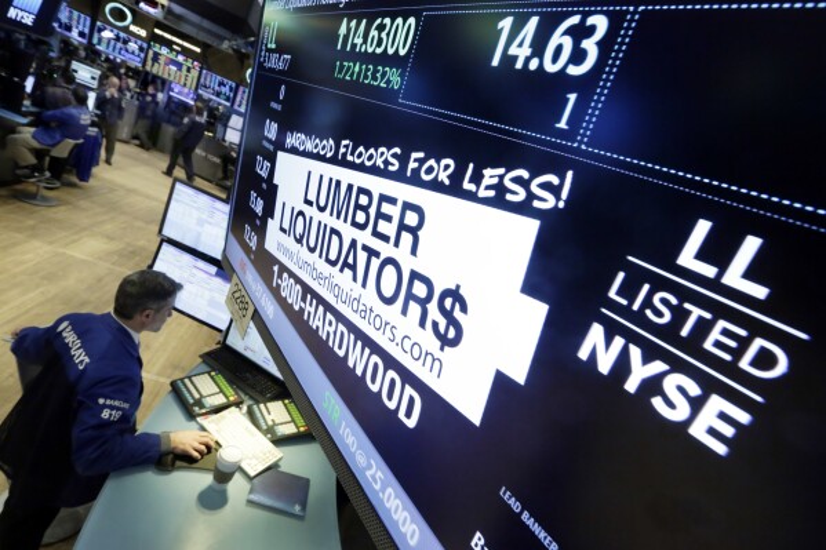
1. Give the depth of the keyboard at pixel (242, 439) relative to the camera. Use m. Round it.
1.92 m
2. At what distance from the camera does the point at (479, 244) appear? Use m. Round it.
0.97 m
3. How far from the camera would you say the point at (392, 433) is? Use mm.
1096 mm
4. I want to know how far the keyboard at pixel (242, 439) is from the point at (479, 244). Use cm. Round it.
134 cm
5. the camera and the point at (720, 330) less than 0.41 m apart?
no
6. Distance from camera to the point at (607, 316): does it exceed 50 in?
no
